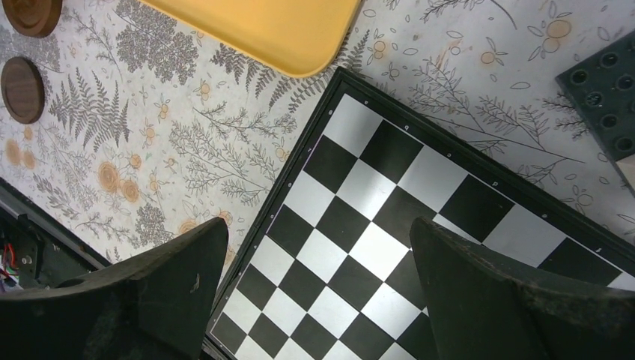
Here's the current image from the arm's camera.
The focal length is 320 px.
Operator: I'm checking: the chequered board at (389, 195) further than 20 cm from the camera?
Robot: yes
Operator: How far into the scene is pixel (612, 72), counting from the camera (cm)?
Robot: 19.2 cm.
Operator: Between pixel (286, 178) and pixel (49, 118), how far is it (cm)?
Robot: Looks like 38.0 cm.
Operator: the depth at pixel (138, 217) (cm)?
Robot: Estimated at 39.5 cm.
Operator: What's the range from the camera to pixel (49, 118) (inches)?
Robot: About 17.0 in from the camera.
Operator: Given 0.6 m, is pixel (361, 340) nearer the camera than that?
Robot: yes
